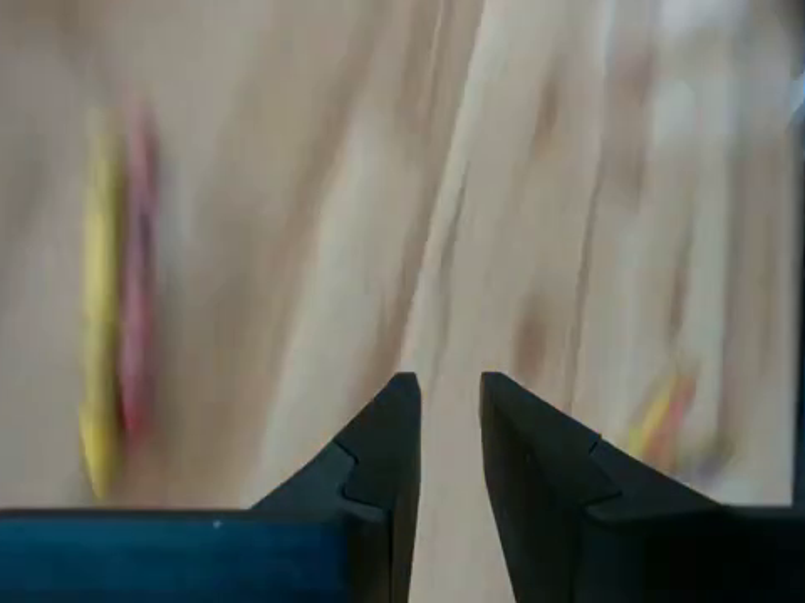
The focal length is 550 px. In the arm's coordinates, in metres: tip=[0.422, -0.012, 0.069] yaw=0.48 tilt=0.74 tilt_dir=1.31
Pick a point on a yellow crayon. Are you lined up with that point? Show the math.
Yellow crayon: pixel (101, 427)
Spot straight below the gripper: (302, 401)
Error right in the image ≈ -0.059 m
Error up in the image ≈ -0.007 m
Image right, in the arm's axes = (cos(yaw), sin(yaw)) = (cos(0.48), sin(0.48)) = (0.887, 0.462)
Image up, in the arm's axes = (-sin(yaw), cos(yaw)) = (-0.462, 0.887)
Move = error right * image right + error up * image up = -0.059 * (0.887, 0.462) + (-0.007) * (-0.462, 0.887) = (-0.049, -0.033) m
Target = tip + move = (0.422, -0.012) + (-0.049, -0.033) = (0.373, -0.045) m
Length of the move = sqrt((-0.049)^2 + (-0.033)^2) = 0.059 m
Lined up (within 0.02 m)? 0.059 >= 0.02, so no
